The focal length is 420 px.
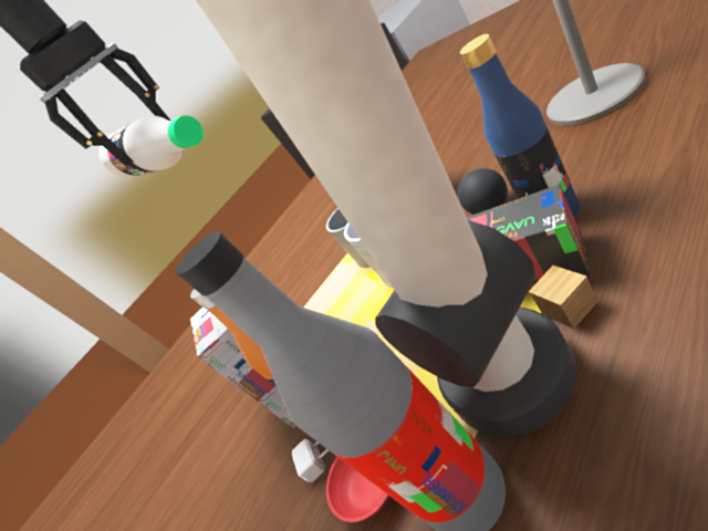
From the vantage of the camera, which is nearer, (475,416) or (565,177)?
(475,416)

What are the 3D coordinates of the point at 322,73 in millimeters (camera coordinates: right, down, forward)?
(-14, -88, 195)

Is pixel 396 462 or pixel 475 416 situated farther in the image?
pixel 475 416

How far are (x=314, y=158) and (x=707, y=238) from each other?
0.38 meters

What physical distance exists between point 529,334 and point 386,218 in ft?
0.71

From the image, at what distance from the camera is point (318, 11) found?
0.594 feet

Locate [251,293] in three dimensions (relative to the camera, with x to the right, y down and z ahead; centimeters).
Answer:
(-5.3, 1.5, 22.0)

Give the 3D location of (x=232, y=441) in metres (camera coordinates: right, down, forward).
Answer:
(-0.170, 0.248, 0.598)

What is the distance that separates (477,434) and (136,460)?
0.61m

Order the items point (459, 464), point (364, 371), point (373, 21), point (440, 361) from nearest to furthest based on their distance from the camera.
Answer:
point (373, 21) → point (364, 371) → point (459, 464) → point (440, 361)

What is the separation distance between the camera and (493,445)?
14.77 inches

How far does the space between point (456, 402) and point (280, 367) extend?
0.21m

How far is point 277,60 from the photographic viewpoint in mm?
192

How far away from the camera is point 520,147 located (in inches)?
17.76

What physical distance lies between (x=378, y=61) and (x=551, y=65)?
76.1cm

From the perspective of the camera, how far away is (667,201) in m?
0.44

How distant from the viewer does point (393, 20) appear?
6.386 feet

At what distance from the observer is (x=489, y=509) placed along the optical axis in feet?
1.06

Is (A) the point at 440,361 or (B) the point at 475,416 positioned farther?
(B) the point at 475,416

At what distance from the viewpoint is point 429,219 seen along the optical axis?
0.26 meters

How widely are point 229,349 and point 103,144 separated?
0.27 metres

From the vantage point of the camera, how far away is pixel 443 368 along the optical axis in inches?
13.41

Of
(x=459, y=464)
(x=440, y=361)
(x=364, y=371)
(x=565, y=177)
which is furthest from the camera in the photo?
(x=565, y=177)
